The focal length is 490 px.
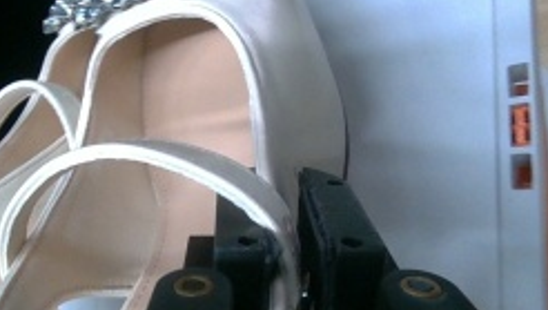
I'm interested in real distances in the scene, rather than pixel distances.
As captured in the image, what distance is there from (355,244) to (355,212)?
0.033 ft

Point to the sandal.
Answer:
(206,90)

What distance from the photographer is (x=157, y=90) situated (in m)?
0.196

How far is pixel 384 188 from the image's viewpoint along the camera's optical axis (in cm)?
18.3

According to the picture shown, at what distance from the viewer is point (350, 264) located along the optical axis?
0.247 feet

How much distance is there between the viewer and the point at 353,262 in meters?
0.075

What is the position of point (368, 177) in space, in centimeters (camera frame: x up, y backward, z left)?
(-0.9, -18.7, -3.5)

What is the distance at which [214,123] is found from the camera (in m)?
0.189

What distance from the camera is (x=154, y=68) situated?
7.74 inches

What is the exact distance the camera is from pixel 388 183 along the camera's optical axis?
182mm

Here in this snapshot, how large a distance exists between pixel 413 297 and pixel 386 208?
0.112 m

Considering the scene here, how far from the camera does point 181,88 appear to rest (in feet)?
0.638

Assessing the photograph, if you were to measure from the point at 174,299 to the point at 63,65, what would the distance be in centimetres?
16.1

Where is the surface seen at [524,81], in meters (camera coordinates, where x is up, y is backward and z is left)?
(0.023, -0.162, -0.078)
